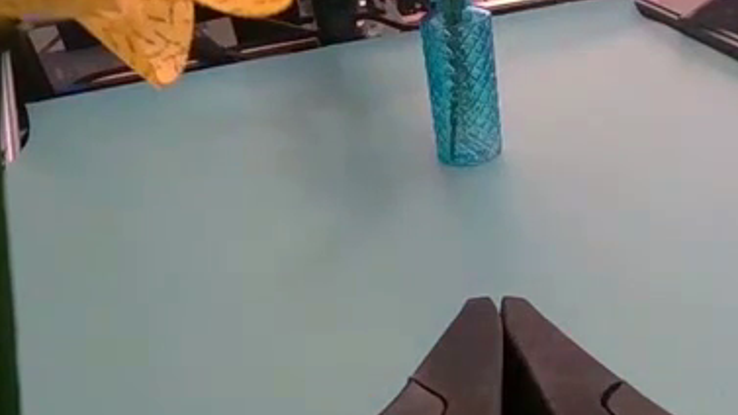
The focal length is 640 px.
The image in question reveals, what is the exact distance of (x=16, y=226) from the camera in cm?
54.4

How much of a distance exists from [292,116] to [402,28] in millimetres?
229

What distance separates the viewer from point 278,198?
1.682 feet

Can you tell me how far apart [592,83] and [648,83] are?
5.3cm

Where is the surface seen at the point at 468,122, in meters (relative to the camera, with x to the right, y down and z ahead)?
(0.079, -0.066, 0.494)

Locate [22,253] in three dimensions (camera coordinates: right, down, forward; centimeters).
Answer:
(-25.7, 3.5, 50.6)

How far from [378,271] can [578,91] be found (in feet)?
1.012

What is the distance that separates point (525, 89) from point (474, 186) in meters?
0.186

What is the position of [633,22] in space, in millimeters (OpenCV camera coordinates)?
(316, -221, 731)

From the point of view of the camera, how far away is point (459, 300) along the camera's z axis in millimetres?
370

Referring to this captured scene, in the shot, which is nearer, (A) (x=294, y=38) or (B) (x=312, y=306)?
(B) (x=312, y=306)

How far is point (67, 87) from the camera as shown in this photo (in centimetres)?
81.6

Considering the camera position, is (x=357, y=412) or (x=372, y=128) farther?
(x=372, y=128)

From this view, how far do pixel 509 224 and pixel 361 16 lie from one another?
17.60 inches

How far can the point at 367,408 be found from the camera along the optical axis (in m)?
0.312

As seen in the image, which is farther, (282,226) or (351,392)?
(282,226)

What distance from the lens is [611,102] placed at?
557 millimetres

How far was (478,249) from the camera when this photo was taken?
41.0 centimetres

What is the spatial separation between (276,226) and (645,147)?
291mm

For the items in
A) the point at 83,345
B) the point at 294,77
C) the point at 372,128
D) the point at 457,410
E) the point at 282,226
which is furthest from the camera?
the point at 294,77

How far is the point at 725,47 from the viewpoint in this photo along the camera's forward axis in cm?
60.9

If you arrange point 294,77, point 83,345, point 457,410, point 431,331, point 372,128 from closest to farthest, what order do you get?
point 457,410
point 431,331
point 83,345
point 372,128
point 294,77

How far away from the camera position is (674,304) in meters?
0.332
